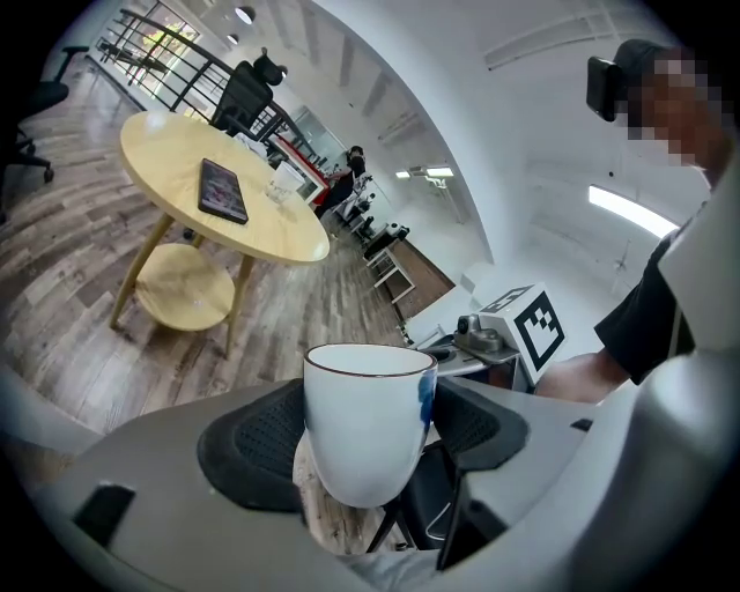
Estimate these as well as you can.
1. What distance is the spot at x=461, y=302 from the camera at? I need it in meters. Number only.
2.87
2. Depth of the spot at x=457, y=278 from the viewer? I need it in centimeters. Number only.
325
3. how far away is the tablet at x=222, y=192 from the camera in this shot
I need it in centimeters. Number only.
21
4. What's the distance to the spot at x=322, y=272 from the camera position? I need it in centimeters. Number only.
217
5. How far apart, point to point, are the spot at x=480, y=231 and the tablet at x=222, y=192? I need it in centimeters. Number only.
304
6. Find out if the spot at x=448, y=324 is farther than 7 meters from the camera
no
